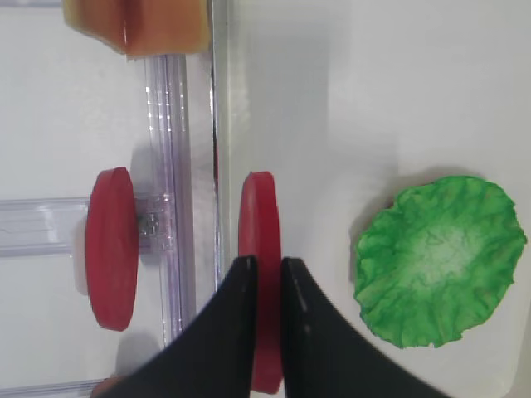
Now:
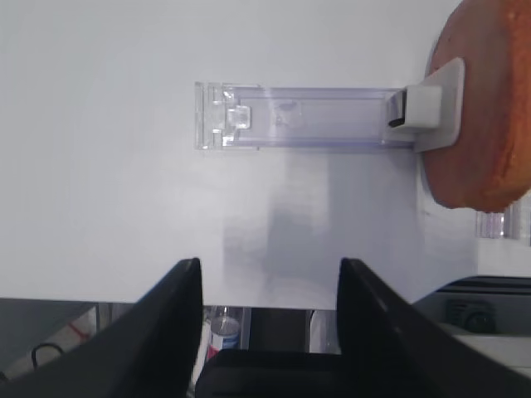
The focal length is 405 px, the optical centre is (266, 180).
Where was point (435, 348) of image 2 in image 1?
on the gripper
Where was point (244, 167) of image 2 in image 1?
out of view
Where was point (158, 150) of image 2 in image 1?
out of view
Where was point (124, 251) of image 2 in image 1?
out of view
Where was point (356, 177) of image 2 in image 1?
out of view
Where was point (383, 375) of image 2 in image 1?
on the gripper
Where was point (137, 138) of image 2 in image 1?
out of view
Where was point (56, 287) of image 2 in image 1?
out of view
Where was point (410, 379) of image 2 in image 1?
on the gripper
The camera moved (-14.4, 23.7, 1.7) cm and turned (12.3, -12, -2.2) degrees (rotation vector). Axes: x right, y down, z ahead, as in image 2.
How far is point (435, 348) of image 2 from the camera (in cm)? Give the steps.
In image 1: it moves with the camera, so can't triangulate
Depth ~ 7.2 cm
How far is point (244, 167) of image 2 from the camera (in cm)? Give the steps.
In image 1: out of view, so can't triangulate
Depth ~ 24.3 cm
